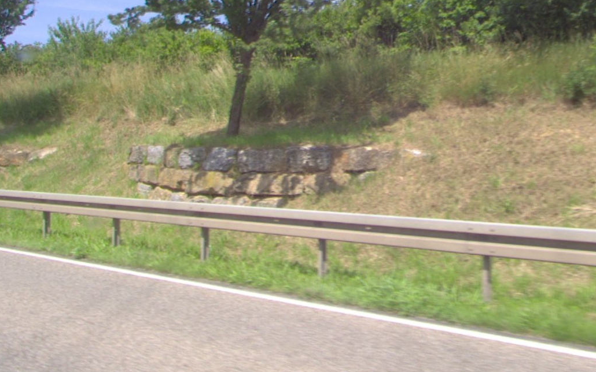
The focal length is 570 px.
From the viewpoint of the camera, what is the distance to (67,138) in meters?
17.7

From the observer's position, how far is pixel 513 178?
8.20 metres

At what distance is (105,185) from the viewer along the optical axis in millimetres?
13791

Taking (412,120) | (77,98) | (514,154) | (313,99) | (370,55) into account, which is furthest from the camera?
(77,98)

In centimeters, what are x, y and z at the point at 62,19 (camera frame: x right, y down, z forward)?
(-1034, -713, 2644)

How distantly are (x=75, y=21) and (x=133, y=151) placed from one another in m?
16.0

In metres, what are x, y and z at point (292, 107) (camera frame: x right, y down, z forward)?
(-0.10, -1.79, 13.56)

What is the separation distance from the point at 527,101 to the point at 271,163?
4736 mm

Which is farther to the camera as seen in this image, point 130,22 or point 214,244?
point 130,22

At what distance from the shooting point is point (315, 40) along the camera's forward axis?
15498 millimetres

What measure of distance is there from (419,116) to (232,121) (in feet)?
12.6

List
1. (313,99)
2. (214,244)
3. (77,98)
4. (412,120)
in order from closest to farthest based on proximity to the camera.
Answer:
1. (214,244)
2. (412,120)
3. (313,99)
4. (77,98)

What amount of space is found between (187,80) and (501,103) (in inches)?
409

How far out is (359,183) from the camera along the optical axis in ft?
31.8

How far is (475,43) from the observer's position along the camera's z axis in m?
13.0

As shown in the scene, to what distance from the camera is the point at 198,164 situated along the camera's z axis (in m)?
11.0

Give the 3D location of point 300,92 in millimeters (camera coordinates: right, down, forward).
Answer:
(69, -2230, 13993)

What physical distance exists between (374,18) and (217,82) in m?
4.47

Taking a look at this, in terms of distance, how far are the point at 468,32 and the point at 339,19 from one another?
412 cm

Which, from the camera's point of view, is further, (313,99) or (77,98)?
(77,98)

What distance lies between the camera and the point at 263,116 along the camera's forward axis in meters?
13.9

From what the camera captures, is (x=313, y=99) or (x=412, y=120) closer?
(x=412, y=120)

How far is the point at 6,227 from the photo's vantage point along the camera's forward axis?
11.5m
